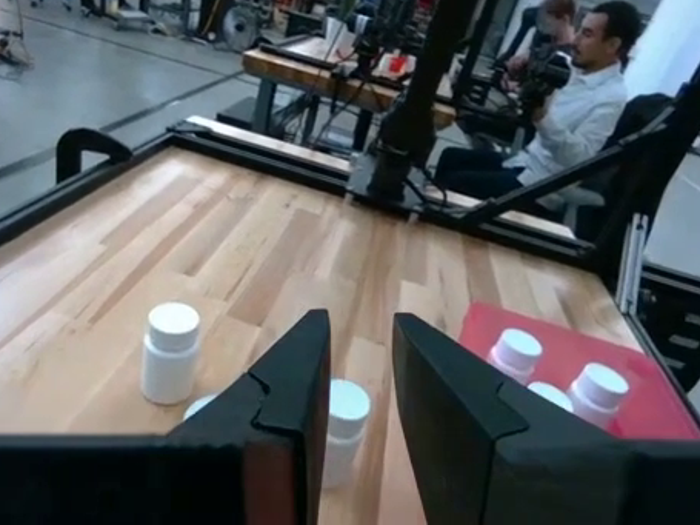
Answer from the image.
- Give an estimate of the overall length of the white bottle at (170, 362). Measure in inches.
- I'd guess 3.1 inches.
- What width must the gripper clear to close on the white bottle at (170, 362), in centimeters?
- 3.9 centimeters
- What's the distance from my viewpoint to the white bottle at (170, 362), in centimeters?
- The white bottle at (170, 362) sits about 35.7 centimeters away.
